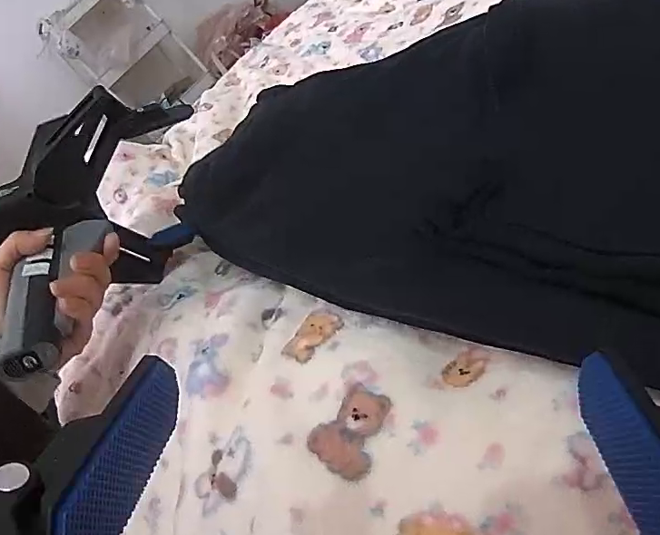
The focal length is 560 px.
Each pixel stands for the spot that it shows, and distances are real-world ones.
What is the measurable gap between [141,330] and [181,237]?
0.092 meters

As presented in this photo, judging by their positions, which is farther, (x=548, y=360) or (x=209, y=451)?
(x=209, y=451)

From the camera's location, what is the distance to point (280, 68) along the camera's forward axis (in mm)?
699

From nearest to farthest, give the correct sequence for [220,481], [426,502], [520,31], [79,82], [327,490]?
[426,502] → [327,490] → [220,481] → [520,31] → [79,82]

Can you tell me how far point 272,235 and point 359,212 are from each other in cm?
7.7

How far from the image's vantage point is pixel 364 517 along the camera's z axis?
0.603 ft

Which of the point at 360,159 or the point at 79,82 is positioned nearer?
the point at 360,159

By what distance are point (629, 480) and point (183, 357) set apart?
11.20 inches

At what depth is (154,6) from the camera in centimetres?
224.3

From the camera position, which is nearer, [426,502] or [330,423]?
[426,502]

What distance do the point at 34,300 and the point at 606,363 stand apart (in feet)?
1.099

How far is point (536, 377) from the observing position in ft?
0.587

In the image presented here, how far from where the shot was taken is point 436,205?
0.910ft

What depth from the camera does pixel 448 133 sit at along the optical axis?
0.312 meters

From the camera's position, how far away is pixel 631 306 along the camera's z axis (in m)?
0.169

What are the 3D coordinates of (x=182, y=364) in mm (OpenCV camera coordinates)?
(-90, 60, 331)

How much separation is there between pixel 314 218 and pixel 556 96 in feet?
0.541

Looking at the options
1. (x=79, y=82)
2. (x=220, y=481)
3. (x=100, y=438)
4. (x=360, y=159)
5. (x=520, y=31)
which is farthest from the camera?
(x=79, y=82)

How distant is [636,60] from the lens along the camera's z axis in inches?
8.46

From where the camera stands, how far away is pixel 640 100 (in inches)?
8.12

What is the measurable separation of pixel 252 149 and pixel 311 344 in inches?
10.42

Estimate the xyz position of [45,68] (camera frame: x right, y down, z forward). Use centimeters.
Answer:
(-122.9, -80.4, 205.7)

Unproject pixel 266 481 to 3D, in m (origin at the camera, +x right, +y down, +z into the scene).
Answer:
(-0.028, 0.091, 0.225)
